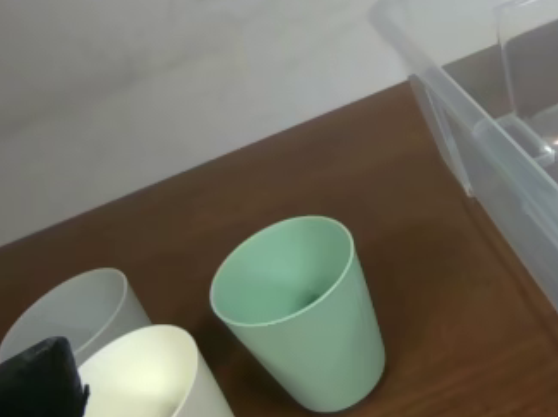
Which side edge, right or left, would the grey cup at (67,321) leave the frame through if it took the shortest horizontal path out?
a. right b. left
b
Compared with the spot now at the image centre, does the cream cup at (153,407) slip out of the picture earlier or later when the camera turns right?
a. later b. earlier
b
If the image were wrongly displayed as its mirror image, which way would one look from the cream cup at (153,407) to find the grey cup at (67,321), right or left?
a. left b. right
b
